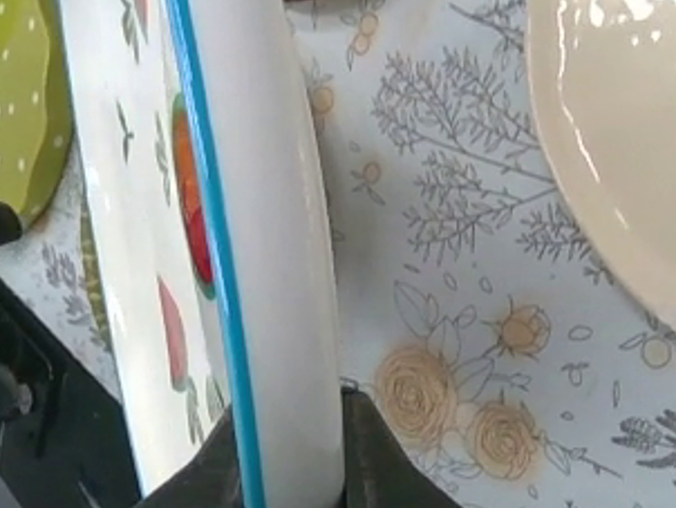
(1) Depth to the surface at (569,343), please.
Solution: Around 0.284 m
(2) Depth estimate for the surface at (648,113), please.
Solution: Around 0.265 m
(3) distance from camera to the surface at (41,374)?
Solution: Around 0.544 m
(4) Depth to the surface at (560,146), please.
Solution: Around 0.274 m
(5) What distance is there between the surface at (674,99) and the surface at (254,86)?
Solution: Around 0.202 m
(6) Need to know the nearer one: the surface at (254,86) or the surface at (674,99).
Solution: The surface at (254,86)
